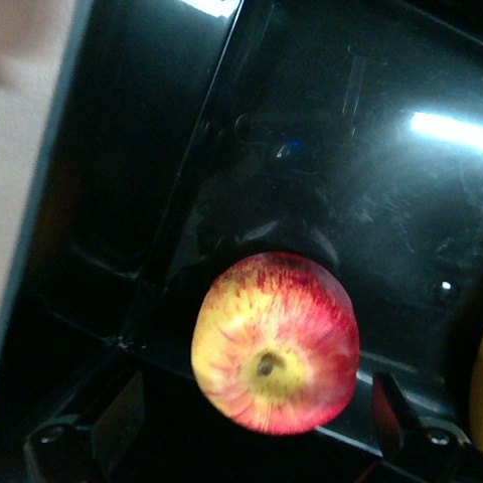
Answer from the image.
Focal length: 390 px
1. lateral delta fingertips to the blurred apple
0.3 inches right.
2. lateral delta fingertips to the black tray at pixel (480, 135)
4.1 inches right.
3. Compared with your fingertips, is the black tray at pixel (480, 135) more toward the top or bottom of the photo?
Top.
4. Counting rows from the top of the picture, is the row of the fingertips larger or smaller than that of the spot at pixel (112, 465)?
Smaller.
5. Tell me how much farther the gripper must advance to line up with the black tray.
1.1 inches.
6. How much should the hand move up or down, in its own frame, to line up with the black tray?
4.4 inches up.
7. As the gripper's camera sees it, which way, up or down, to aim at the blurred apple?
Up.
